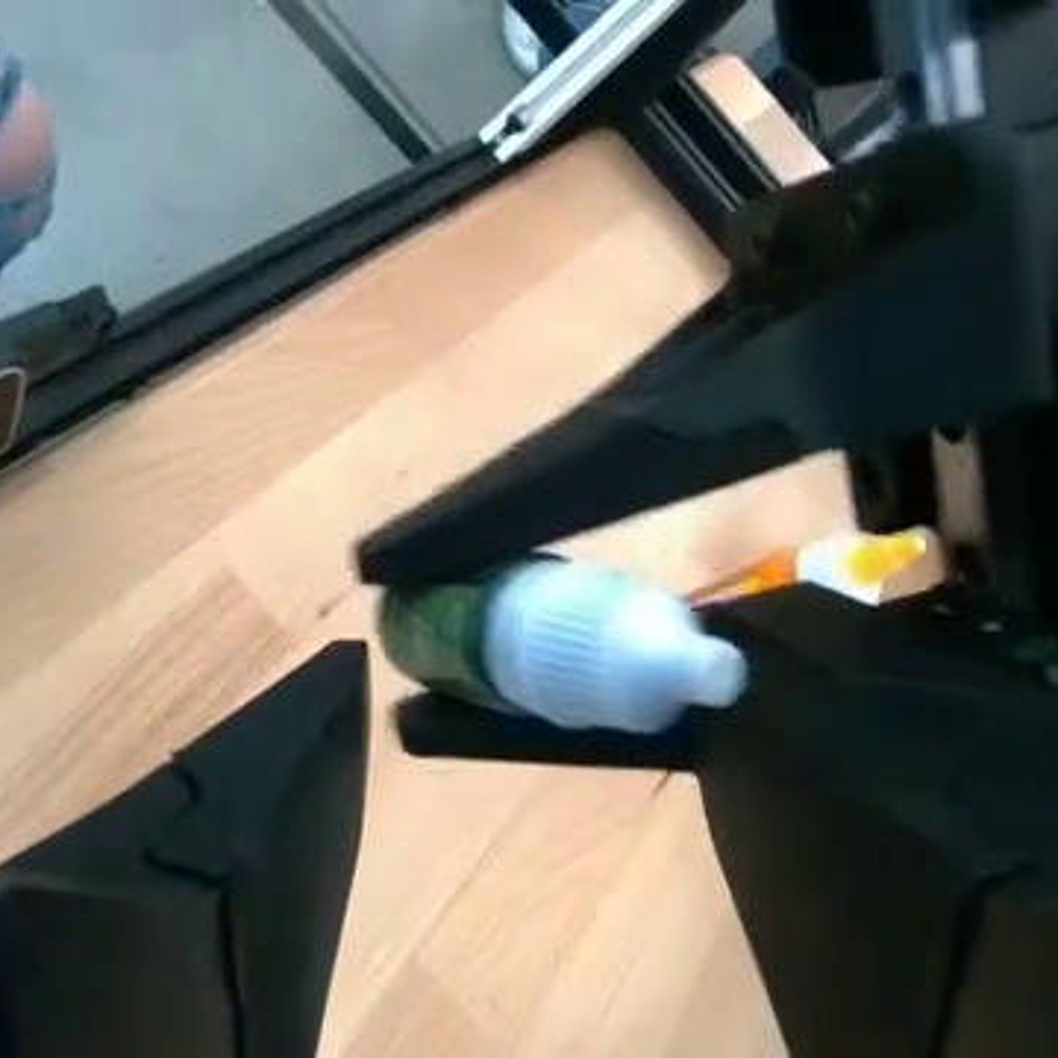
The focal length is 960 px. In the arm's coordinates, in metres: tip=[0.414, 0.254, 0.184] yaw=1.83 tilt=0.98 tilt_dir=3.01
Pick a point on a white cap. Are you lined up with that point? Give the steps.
White cap: pixel (627, 653)
Spot straight below the gripper: (542, 686)
Offset right in the picture ≈ -0.003 m
Offset up in the picture ≈ -0.002 m
Picture right, in the arm's axes = (cos(yaw), sin(yaw)) = (cos(1.83), sin(1.83)) = (-0.256, 0.967)
Picture up, in the arm's axes = (-sin(yaw), cos(yaw)) = (-0.967, -0.256)
Move = offset right × picture right + offset up × picture up = -0.003 × (-0.256, 0.967) + (-0.002) × (-0.967, -0.256) = (0.003, -0.002) m
New position = tip + move = (0.414, 0.254) + (0.003, -0.002) = (0.417, 0.252) m
Length of the move = √(0.003² + (-0.002)²) = 0.004 m
Lined up (within 0.02 m)? 0.004 < 0.02, so yes
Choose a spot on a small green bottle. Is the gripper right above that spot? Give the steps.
Small green bottle: pixel (442, 624)
Spot straight below the gripper: (542, 686)
Offset right in the picture ≈ -0.012 m
Offset up in the picture ≈ 0.006 m
Picture right, in the arm's axes = (cos(yaw), sin(yaw)) = (cos(1.83), sin(1.83)) = (-0.256, 0.967)
Picture up, in the arm's axes = (-sin(yaw), cos(yaw)) = (-0.967, -0.256)
Move = offset right × picture right + offset up × picture up = -0.012 × (-0.256, 0.967) + 0.006 × (-0.967, -0.256) = (-0.003, -0.013) m
New position = tip + move = (0.414, 0.254) + (-0.003, -0.013) = (0.411, 0.241) m
Length of the move = √((-0.003)² + (-0.013)²) = 0.013 m
Lined up (within 0.02 m)? 0.013 < 0.02, so yes
